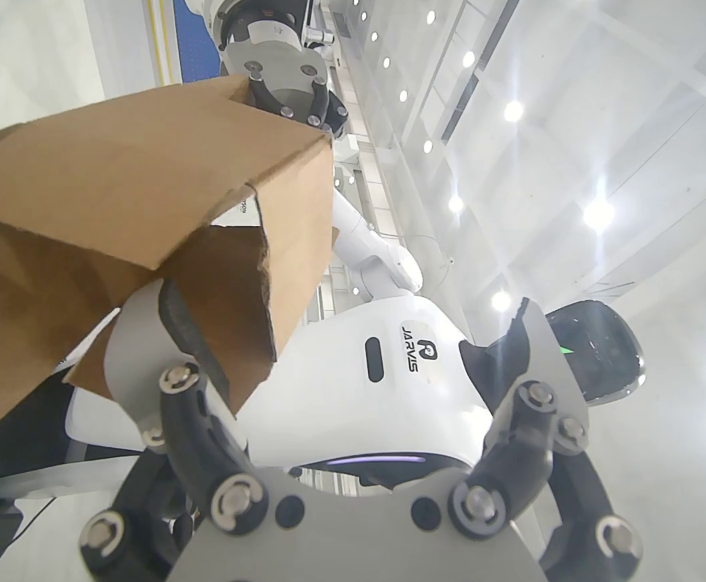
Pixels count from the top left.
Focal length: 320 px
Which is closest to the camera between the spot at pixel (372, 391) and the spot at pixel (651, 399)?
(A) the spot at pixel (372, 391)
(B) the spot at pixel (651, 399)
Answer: A
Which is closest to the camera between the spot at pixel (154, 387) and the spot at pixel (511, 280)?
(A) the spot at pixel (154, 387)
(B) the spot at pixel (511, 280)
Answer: A
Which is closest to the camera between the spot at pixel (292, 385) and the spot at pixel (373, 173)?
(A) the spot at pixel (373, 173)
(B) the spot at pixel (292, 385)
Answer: B
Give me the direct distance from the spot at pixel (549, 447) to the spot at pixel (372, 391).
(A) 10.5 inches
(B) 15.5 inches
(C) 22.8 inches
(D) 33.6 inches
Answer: B
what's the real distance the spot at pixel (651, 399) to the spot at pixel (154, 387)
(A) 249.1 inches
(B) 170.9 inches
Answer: B
